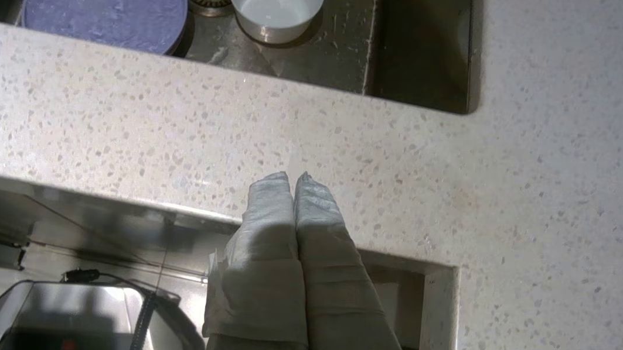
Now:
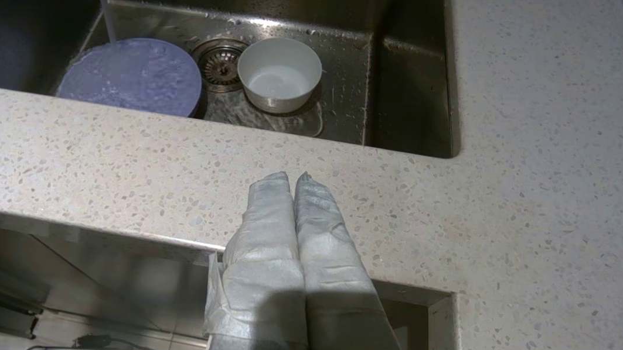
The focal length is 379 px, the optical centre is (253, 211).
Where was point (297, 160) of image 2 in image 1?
[295, 113]
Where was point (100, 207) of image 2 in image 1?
[71, 164]
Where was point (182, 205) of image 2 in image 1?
[165, 163]
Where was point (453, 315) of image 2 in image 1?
[453, 289]
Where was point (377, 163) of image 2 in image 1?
[385, 118]
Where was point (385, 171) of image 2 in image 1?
[393, 129]
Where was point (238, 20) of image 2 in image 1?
out of view
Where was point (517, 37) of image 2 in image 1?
out of view
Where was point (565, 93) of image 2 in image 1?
[604, 39]
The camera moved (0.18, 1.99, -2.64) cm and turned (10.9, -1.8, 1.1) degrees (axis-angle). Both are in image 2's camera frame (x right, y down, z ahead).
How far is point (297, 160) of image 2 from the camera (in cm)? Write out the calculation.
Same point in image 1: (295, 113)
Lens distortion: small
Corrected for the turn = (295, 113) rotated by (-10.9, 1.8, -1.1) degrees = (305, 186)
Parallax in y = 186 - 160 = 26 px
Pixels from centre = 186 - 211 = -25 px
Depth = (focal length * move down - pixels from centre * move ahead) / parallax = (379 * 1.99 - (-25) * (-2.64)) / 26 = (754.21 - 66) / 26 = 688.21 / 26 = 26.5 cm
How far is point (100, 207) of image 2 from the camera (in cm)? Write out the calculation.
Same point in image 1: (71, 164)
Lens distortion: small
Corrected for the turn = (71, 164) rotated by (-10.9, 1.8, -1.1) degrees = (86, 240)
Parallax in y = 240 - 207 = 33 px
Pixels from centre = 240 - 211 = 29 px
Depth = (focal length * move down - pixels from centre * move ahead) / parallax = (379 * 1.99 - 29 * (-2.64)) / 33 = (754.21 - (-76.56)) / 33 = 830.77 / 33 = 25.2 cm
